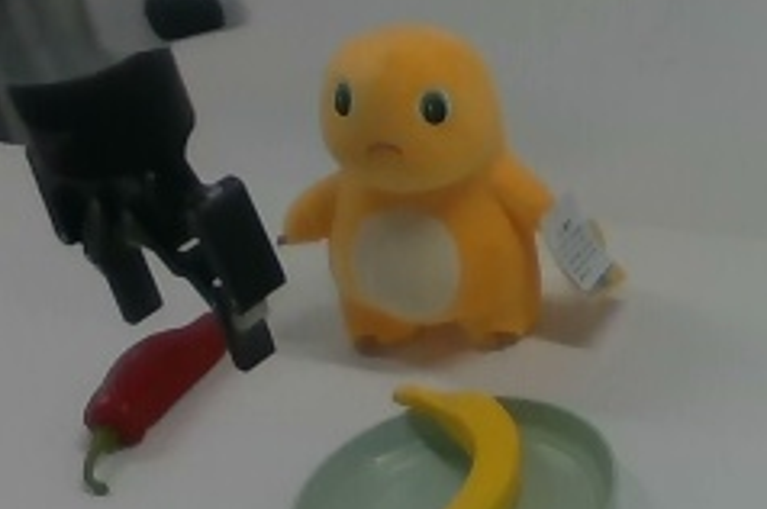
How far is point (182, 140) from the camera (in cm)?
90.4
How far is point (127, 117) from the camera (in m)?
0.878
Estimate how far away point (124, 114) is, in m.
0.876
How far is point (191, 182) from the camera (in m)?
0.909
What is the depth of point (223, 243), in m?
0.893
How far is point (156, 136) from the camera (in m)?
0.890
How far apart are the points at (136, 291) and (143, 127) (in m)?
0.142
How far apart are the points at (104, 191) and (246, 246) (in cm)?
8.5
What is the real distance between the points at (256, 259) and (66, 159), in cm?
9.6
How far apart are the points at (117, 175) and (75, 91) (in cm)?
4.2
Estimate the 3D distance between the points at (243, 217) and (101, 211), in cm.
8.1
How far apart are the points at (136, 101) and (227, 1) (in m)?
0.067
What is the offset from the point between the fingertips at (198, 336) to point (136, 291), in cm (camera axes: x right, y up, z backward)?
-3.5, 2.3, -1.8
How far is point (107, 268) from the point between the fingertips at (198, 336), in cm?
5.7
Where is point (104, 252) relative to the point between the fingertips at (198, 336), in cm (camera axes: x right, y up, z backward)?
-4.4, 4.2, 1.0
